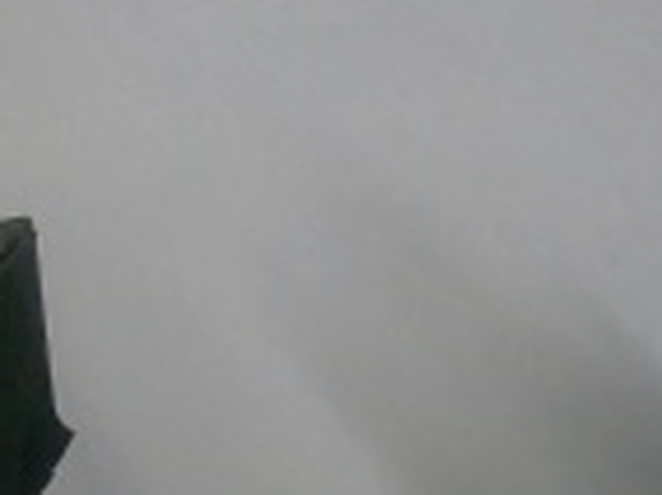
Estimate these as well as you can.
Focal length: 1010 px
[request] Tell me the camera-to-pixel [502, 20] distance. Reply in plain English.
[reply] Maybe 0.157 metres.
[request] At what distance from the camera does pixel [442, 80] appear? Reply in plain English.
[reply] Close to 0.155 metres.
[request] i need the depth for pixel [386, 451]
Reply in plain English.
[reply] 0.134 metres from the camera.
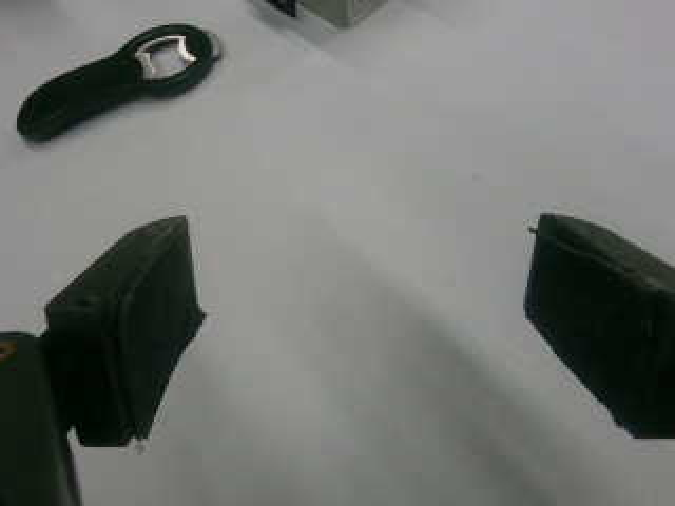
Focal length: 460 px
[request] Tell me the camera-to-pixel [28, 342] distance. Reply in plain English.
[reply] Maybe 0.067 metres.
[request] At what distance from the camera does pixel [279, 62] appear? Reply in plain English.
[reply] Close to 0.208 metres.
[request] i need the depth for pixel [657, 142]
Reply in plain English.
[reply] 0.158 metres from the camera.
